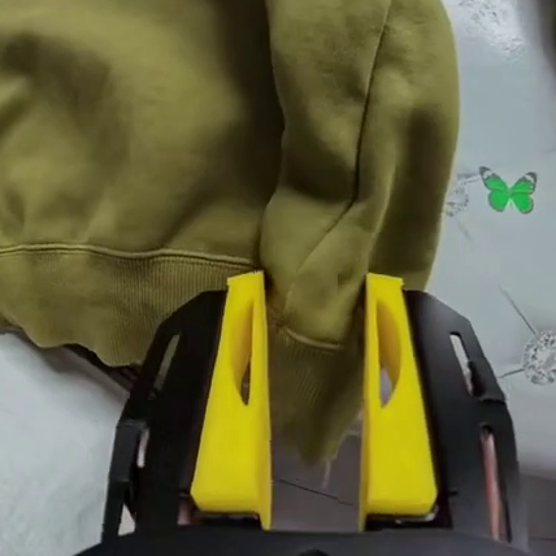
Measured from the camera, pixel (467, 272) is 187 mm away.
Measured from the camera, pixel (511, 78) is 179 mm away.
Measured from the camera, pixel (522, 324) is 183 mm away.
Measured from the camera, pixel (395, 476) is 60 mm away.
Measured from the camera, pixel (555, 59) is 172 mm away.
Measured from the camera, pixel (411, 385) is 77 mm away.
